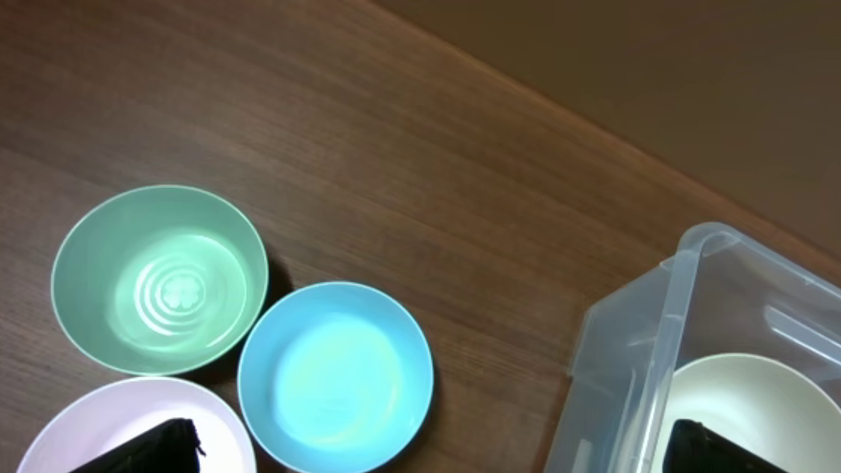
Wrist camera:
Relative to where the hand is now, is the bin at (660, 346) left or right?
Right.

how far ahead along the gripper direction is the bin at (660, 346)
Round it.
15 centimetres.

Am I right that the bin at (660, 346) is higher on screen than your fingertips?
Yes.

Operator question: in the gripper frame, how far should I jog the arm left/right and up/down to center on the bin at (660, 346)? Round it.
Right: 13 centimetres / down: 8 centimetres.

